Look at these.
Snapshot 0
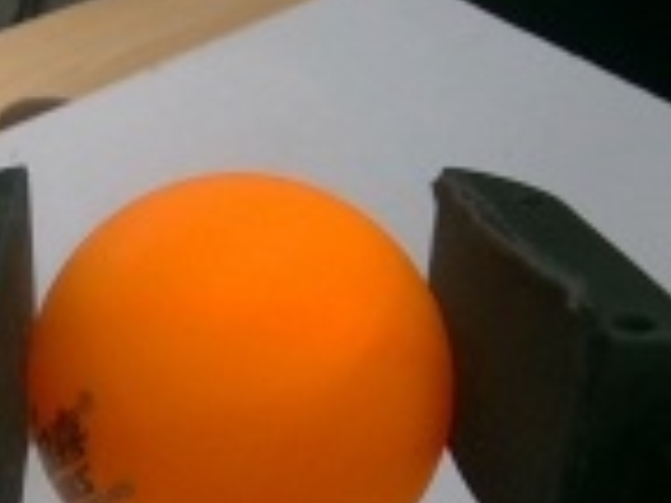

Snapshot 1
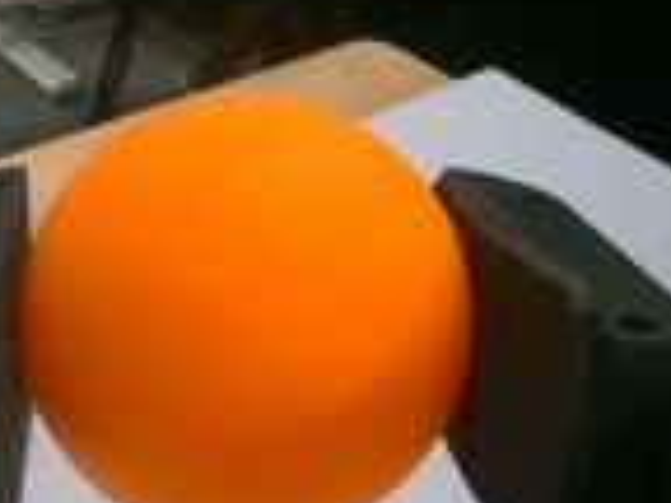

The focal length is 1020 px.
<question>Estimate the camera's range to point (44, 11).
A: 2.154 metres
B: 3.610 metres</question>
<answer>A: 2.154 metres</answer>
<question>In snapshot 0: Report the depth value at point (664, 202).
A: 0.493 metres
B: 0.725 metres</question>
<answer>A: 0.493 metres</answer>
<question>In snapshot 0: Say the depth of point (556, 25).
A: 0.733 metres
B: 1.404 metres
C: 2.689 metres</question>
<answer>B: 1.404 metres</answer>
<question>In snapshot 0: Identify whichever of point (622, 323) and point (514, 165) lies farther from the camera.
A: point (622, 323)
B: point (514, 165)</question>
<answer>B: point (514, 165)</answer>
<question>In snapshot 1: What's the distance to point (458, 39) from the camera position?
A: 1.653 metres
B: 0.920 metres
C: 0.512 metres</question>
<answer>A: 1.653 metres</answer>
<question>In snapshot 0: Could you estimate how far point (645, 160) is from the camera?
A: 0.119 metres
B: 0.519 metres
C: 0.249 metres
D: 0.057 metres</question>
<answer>B: 0.519 metres</answer>
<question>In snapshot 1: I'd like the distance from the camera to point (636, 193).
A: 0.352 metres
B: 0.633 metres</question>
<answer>B: 0.633 metres</answer>
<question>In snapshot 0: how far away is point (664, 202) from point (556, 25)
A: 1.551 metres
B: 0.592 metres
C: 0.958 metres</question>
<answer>C: 0.958 metres</answer>
